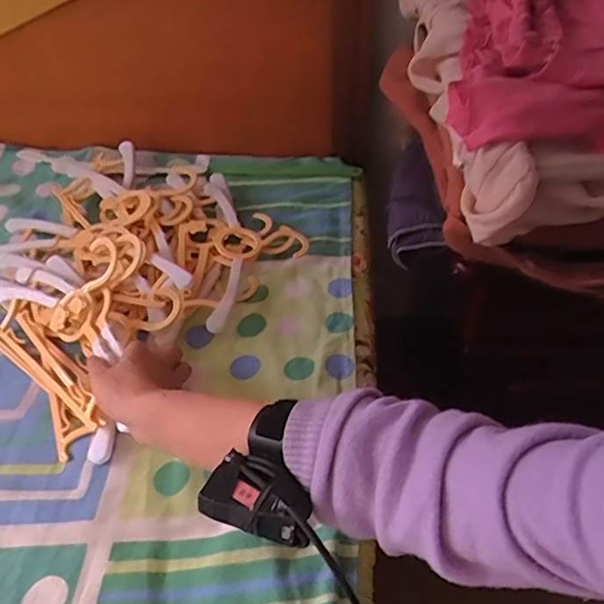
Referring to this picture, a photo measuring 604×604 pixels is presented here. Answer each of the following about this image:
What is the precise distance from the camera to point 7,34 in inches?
33.54

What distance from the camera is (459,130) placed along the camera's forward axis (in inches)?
18.31

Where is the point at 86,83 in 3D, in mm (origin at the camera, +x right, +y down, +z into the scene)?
(-310, -312, 899)

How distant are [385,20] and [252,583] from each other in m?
0.670

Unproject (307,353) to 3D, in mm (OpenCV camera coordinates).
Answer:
(7, 58, 627)

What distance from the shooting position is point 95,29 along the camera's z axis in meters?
0.839

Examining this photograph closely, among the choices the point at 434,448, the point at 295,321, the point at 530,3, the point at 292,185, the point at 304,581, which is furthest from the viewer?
the point at 292,185

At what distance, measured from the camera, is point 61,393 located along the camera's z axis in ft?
1.881

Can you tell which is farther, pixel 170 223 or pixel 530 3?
pixel 170 223

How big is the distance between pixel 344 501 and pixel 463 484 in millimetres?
84

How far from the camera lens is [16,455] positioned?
548 millimetres

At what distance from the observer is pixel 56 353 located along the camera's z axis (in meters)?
0.632

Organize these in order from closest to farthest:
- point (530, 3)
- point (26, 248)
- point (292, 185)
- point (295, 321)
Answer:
1. point (530, 3)
2. point (295, 321)
3. point (26, 248)
4. point (292, 185)

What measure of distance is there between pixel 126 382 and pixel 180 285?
197 millimetres

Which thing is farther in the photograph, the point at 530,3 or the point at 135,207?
the point at 135,207

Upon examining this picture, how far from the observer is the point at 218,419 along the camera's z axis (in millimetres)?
421

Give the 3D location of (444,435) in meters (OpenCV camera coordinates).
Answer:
(0.086, 0.080, 0.331)

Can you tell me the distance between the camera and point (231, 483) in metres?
0.374

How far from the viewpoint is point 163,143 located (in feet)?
3.161

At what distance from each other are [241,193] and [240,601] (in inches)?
22.62

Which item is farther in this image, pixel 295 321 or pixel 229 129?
pixel 229 129

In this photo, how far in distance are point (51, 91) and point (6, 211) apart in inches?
8.11

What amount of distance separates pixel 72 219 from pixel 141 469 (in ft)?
1.288
